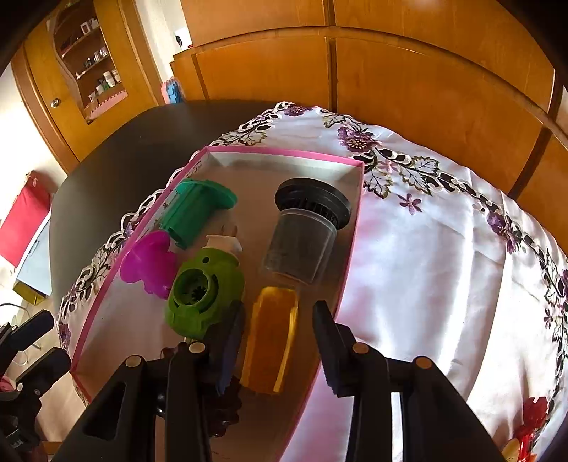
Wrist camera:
The distance from the camera to the white embroidered cloth at pixel [443, 249] is 6.3 inches.
The pink-rimmed tray at pixel [356, 199] lies at roughly 6.7 inches from the camera.
The distance from the camera to the magenta funnel at pixel [149, 265] is 5.7 inches.
The distance from the camera to the dark-capped jar at pixel [305, 235] comes out to 5.2 inches.
